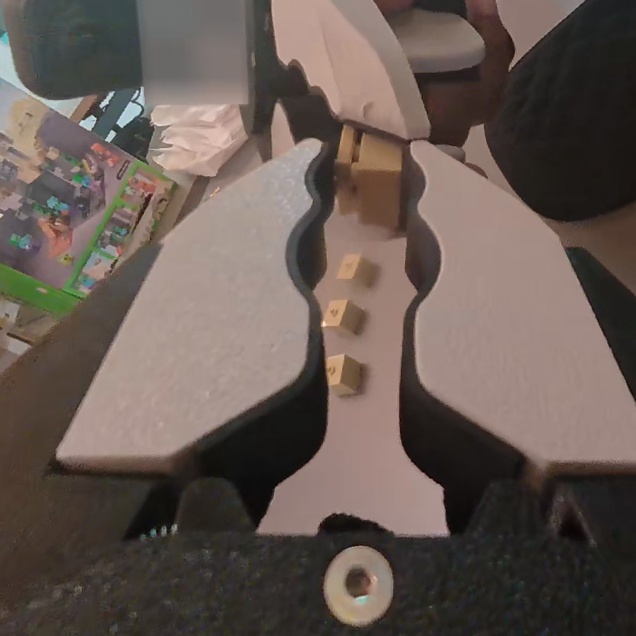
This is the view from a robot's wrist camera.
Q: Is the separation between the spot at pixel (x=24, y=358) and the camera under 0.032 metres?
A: no
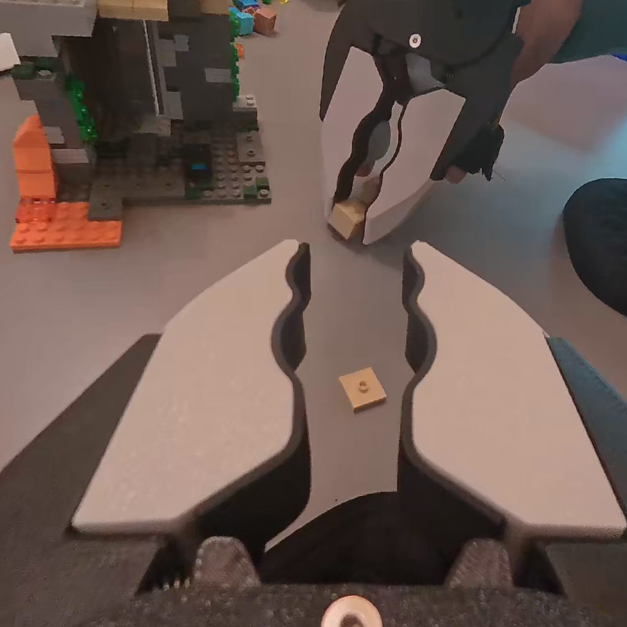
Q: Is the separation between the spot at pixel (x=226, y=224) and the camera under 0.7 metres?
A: yes
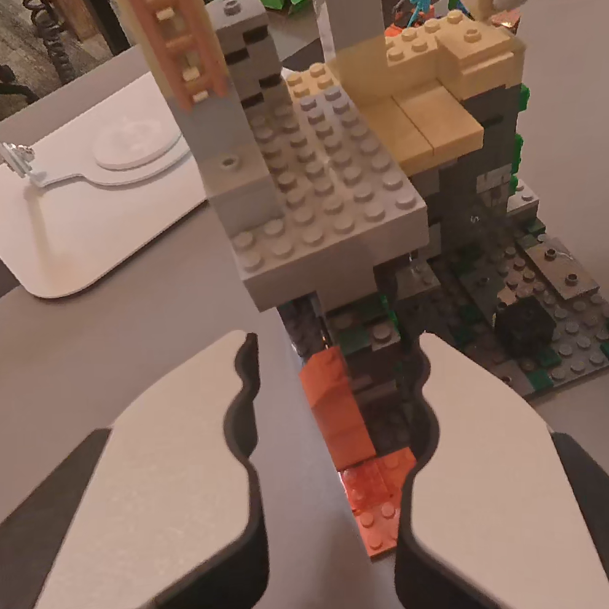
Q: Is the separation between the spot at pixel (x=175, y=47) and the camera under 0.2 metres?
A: yes
